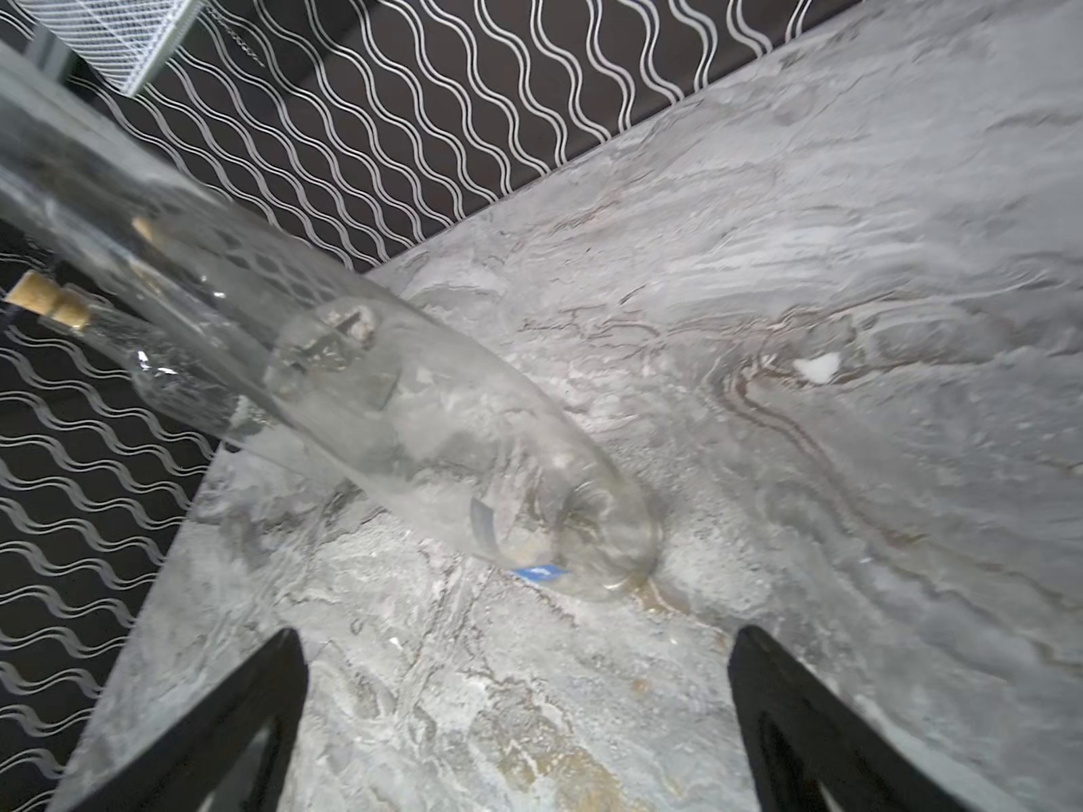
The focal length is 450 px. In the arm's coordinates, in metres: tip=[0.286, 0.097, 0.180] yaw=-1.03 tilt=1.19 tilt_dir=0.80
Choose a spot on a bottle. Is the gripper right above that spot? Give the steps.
Bottle: at (174, 384)
Going straight down, the gripper lands at: (726, 720)
Offset right in the image ≈ -0.294 m
Offset up in the image ≈ 0.185 m
Image right, in the arm's axes = (cos(yaw), sin(yaw)) = (cos(-1.03), sin(-1.03)) = (0.515, -0.857)
Image up, in the arm's axes = (-sin(yaw), cos(yaw)) = (0.857, 0.515)
Move = offset right × image right + offset up × image up = -0.294 × (0.515, -0.857) + 0.185 × (0.857, 0.515) = (0.007, 0.347) m
Target = tip + move = (0.286, 0.097) + (0.007, 0.347) = (0.293, 0.444) m
Length of the move = √(0.007² + 0.347²) = 0.347 m
Lined up (within 0.02 m)? 0.347 ≥ 0.02, so no
